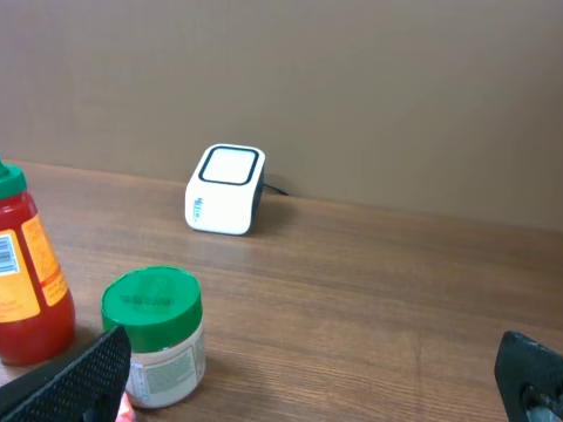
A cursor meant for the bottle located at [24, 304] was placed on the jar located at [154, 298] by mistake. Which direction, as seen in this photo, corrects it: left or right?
left
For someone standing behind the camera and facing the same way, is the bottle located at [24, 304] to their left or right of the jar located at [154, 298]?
left
